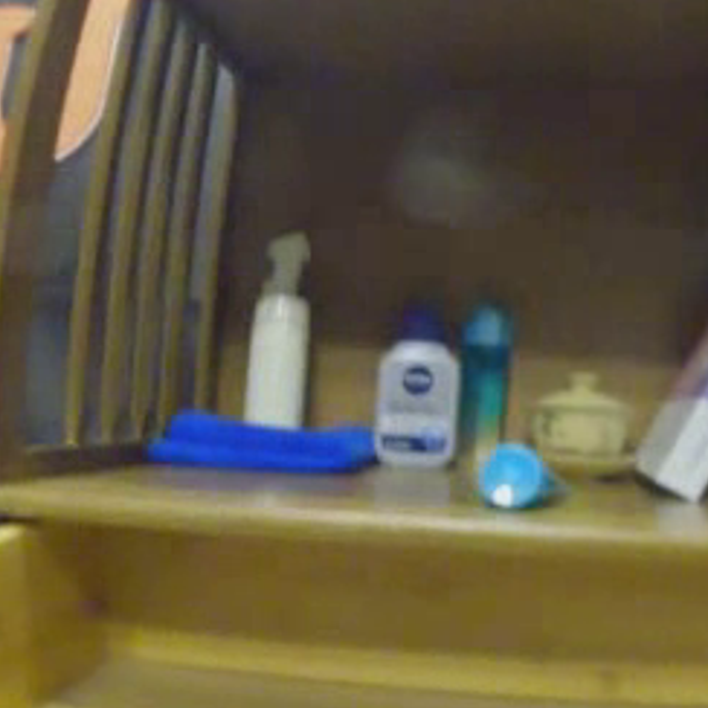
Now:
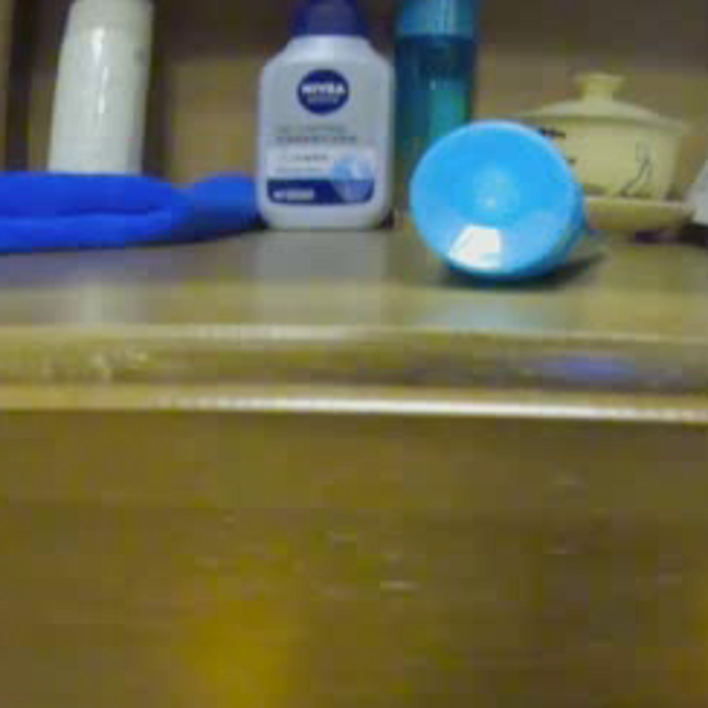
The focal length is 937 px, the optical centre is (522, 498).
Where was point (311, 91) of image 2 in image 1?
[410, 379]
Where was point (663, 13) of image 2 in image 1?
[627, 325]
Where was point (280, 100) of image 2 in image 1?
[391, 384]
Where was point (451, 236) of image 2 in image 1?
[487, 487]
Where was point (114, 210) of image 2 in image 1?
[292, 447]
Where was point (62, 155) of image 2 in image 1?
[253, 410]
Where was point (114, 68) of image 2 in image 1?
[286, 354]
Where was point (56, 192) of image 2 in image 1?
[258, 433]
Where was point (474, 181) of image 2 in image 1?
[499, 468]
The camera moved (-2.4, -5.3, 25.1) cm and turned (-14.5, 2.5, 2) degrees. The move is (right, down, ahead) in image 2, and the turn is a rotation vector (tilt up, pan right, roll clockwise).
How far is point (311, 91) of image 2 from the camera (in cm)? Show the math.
Same point in image 1: (410, 379)
Lens distortion: too large to triangulate
Depth ≈ 39.2 cm
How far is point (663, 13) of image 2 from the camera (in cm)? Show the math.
Same point in image 1: (627, 325)
Lens distortion: too large to triangulate
Depth ≈ 42.5 cm
